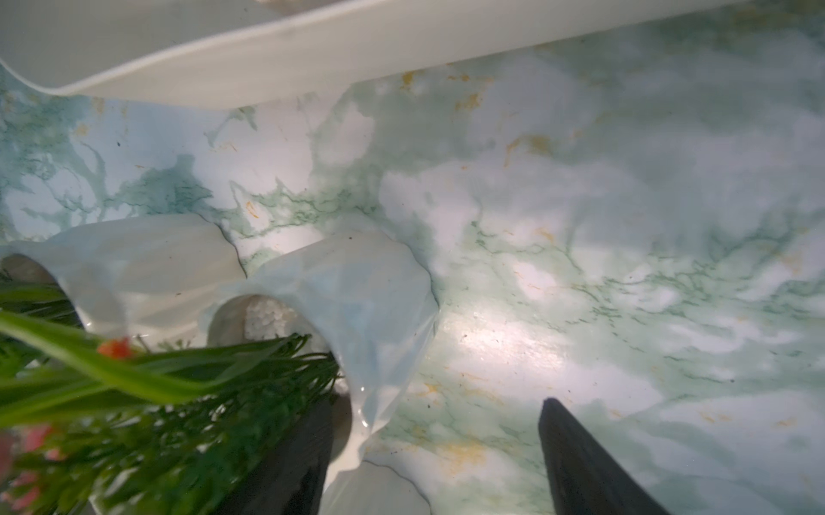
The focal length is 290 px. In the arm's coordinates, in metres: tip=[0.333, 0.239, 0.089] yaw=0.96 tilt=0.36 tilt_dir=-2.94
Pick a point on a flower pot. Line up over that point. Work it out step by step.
Flower pot: pixel (371, 335)
Where the gripper would land: (465, 313)
Offset right in the image: about -0.029 m
Offset up in the image: about 0.014 m (measured in the arm's xy plane; from this camera angle, the point appears below the landing spot)
Image right, in the arm's axes = (cos(yaw), sin(yaw)) = (cos(0.96), sin(0.96)) = (0.574, 0.819)
Image up, in the arm's axes = (-sin(yaw), cos(yaw)) = (-0.819, 0.574)
Move = offset right * image right + offset up * image up = -0.029 * (0.574, 0.819) + 0.014 * (-0.819, 0.574) = (-0.028, -0.016) m
Goal = tip + move = (0.333, 0.239) + (-0.028, -0.016) = (0.305, 0.223) m
Length of the move = sqrt((-0.028)^2 + (-0.016)^2) = 0.032 m
Lined up already (within 0.02 m)? 0.032 >= 0.02, so no
